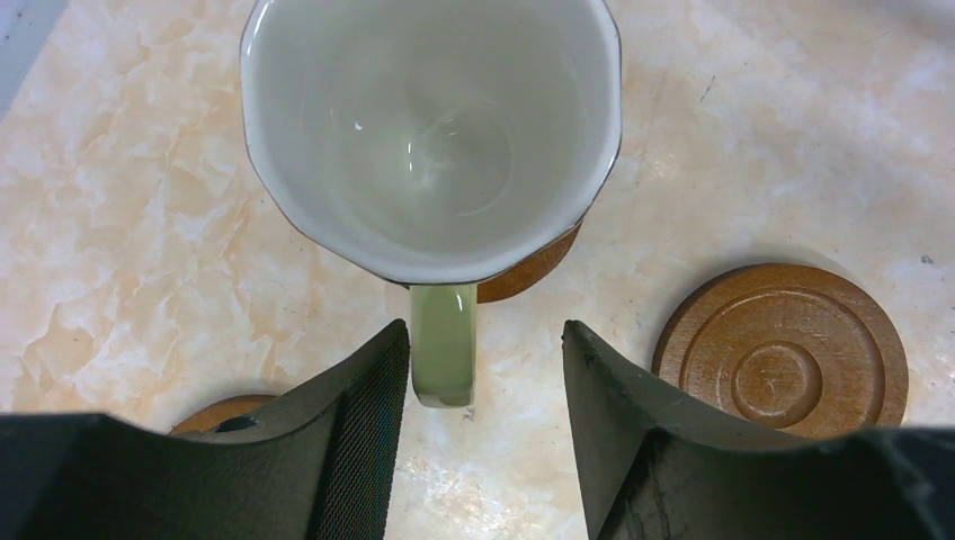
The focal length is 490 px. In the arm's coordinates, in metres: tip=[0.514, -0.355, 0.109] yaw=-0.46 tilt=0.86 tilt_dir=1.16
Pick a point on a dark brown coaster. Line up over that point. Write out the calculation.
Dark brown coaster: at (781, 345)
Where the gripper would land: (485, 333)
Offset right in the picture ≈ 0.130 m
Offset up in the picture ≈ -0.015 m
Picture right, in the arm's axes = (cos(yaw), sin(yaw)) = (cos(-0.46), sin(-0.46)) = (0.896, -0.444)
Picture up, in the arm's axes = (-sin(yaw), cos(yaw)) = (0.444, 0.896)
Move = offset right * picture right + offset up * picture up = 0.130 * (0.896, -0.444) + (-0.015) * (0.444, 0.896) = (0.110, -0.071) m
Target = tip + move = (0.514, -0.355) + (0.110, -0.071) = (0.624, -0.426) m
Length of the move = sqrt(0.110^2 + (-0.071)^2) = 0.131 m
Lined up before the move (within 0.02 m)? 0.131 >= 0.02, so no
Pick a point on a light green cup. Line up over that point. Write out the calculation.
Light green cup: at (395, 89)
Where the gripper would land: (485, 333)
Offset right in the picture ≈ -0.022 m
Offset up in the picture ≈ 0.067 m
Picture right, in the arm's axes = (cos(yaw), sin(yaw)) = (cos(-0.46), sin(-0.46)) = (0.896, -0.444)
Picture up, in the arm's axes = (-sin(yaw), cos(yaw)) = (0.444, 0.896)
Move = offset right * picture right + offset up * picture up = -0.022 * (0.896, -0.444) + 0.067 * (0.444, 0.896) = (0.010, 0.070) m
Target = tip + move = (0.514, -0.355) + (0.010, 0.070) = (0.524, -0.285) m
Length of the move = sqrt(0.010^2 + 0.070^2) = 0.071 m
Lined up before the move (within 0.02 m)? 0.071 >= 0.02, so no
